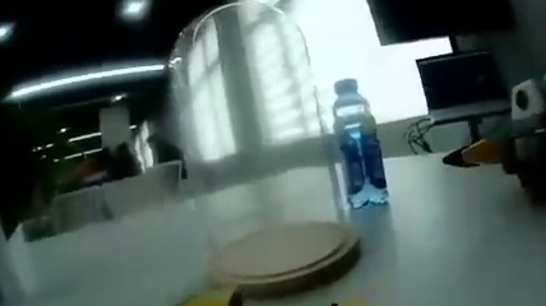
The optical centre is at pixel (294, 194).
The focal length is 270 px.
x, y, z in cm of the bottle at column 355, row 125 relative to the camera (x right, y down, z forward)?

(9.9, -9.5, 42.2)

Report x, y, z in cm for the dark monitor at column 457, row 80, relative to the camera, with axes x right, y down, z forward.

(69.9, -44.2, 94.6)

